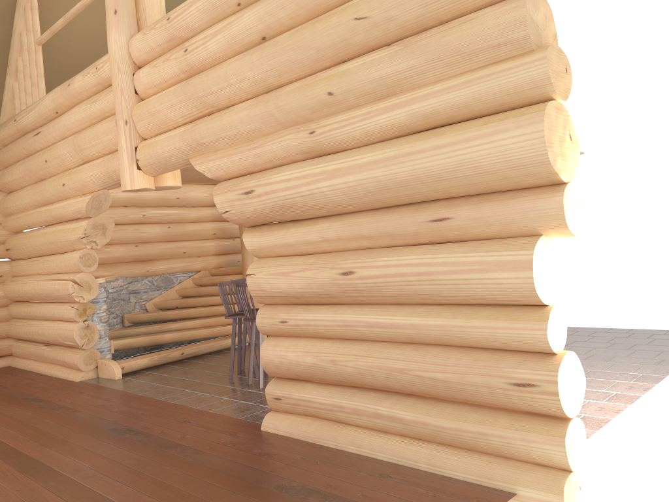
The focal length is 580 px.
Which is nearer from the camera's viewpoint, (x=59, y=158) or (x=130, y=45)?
(x=130, y=45)

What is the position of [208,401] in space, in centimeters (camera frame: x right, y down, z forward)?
(-149, 176, 682)

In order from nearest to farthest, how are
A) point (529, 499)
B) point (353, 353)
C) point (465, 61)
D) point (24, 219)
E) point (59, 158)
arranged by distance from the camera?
1. point (529, 499)
2. point (465, 61)
3. point (353, 353)
4. point (59, 158)
5. point (24, 219)

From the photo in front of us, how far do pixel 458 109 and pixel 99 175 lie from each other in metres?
5.53

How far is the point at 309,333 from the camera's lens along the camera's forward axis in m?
5.13

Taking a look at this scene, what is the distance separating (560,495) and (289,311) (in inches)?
106

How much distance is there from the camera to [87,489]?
442 centimetres

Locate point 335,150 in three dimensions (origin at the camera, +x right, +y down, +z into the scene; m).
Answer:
(0.01, -0.85, 4.90)

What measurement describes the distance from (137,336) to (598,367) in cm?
711

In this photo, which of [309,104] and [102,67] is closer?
[309,104]

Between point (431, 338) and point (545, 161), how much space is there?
150cm

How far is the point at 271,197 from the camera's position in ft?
17.2

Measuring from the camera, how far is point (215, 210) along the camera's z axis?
12.0 m

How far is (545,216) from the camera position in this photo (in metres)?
3.63

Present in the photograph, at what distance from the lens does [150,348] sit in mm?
10940

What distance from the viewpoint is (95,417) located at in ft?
21.4

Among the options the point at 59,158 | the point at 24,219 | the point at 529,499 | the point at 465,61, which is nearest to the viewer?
the point at 529,499

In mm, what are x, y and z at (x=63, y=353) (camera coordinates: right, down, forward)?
(-4275, 1625, 9147)

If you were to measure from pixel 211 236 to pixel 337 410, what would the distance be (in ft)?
25.2

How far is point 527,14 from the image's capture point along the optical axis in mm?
3574

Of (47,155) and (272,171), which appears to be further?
(47,155)

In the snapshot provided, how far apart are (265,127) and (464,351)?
277 cm

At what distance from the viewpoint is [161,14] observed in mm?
7487
